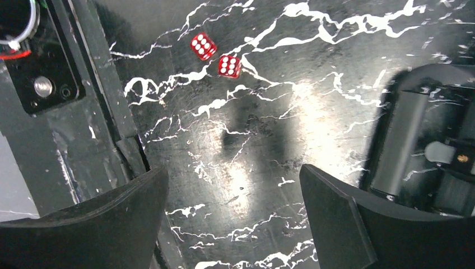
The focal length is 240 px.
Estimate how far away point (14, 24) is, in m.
0.224
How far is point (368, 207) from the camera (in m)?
0.077
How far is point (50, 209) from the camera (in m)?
0.275
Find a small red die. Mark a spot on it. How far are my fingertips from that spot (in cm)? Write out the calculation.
Where the fingertips would meet: pixel (234, 168), depth ≈ 14.9 cm
Small red die: pixel (203, 47), depth ≈ 21.4 cm
Forward = object depth - fingertip depth = 21.4 - 14.9 = 6.5 cm
Right of the fingertips ≈ -2.8 cm
Down from the fingertips ≈ -9.8 cm
Total distance = √(forward² + right² + down²) = √(6.5² + (-2.8)² + (-9.8)²) = 12.1 cm
